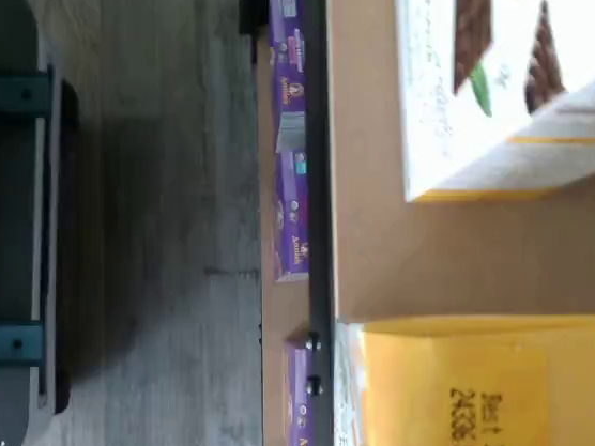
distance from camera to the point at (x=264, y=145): 94 centimetres.
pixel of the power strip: Power strip not found.
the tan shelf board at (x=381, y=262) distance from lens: 26 centimetres.
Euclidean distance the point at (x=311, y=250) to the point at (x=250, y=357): 68 centimetres.
